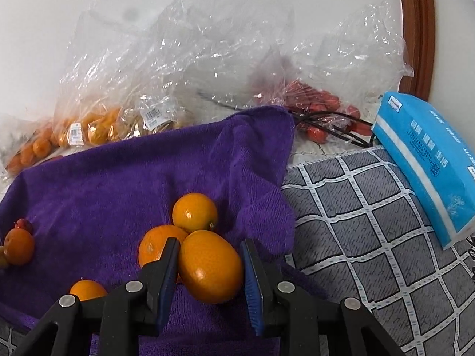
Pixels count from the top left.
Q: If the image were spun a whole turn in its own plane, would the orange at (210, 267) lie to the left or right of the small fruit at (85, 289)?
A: Right.
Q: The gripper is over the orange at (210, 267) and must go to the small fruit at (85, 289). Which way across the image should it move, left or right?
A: Left.
